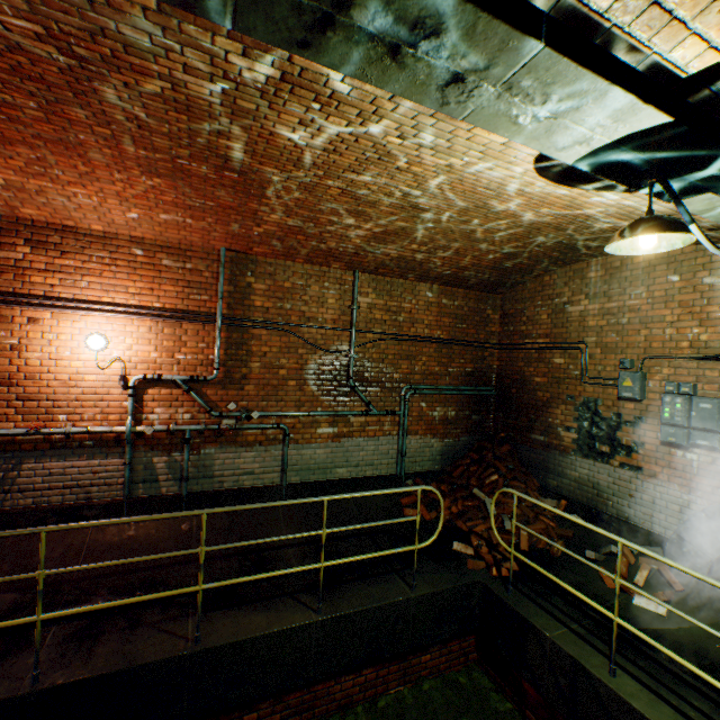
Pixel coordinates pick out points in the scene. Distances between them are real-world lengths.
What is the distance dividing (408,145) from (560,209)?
2176 millimetres

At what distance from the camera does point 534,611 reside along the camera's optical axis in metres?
4.29

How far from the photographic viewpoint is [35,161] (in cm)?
370

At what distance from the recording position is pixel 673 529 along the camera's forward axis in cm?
468

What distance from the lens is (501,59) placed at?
164 centimetres

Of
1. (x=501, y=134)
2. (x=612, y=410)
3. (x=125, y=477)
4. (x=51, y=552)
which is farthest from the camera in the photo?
(x=612, y=410)

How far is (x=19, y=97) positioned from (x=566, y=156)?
4.09 m

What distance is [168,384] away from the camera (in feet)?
17.6

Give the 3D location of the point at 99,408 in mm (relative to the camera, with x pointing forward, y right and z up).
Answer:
(5031, -3640, -684)

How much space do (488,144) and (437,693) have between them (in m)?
6.01

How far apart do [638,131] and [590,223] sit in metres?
2.66

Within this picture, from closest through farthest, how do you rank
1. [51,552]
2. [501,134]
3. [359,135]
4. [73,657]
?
[501,134]
[359,135]
[73,657]
[51,552]

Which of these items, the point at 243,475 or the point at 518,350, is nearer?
the point at 243,475

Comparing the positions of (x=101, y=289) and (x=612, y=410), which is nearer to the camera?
(x=101, y=289)

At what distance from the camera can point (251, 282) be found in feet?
19.1

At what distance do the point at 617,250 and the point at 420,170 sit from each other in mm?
1818

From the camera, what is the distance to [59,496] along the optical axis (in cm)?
487

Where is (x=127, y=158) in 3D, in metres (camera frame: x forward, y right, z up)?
(3.61, -2.33, 2.03)

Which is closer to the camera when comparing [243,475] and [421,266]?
[243,475]

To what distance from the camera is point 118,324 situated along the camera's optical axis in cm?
509

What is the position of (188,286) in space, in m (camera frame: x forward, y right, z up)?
(5.44, -2.59, 1.11)

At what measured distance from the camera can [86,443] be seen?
4977 millimetres

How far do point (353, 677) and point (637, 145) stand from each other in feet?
18.8
